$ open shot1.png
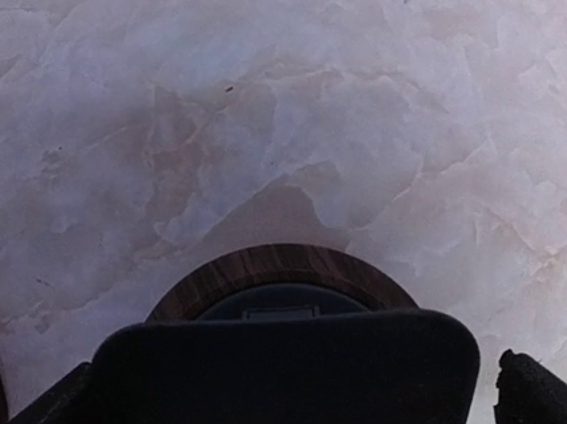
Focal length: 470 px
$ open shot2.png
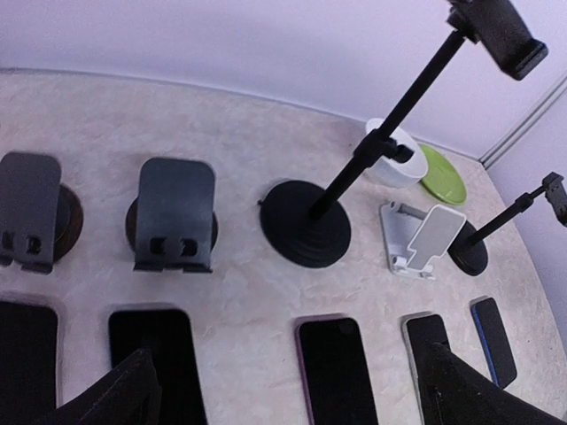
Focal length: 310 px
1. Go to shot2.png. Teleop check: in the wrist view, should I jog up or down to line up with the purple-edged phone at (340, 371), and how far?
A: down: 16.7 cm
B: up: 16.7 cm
A
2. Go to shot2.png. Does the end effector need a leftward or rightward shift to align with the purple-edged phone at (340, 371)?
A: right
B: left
A
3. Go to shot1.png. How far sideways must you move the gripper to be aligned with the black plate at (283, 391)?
Left: 0.4 cm
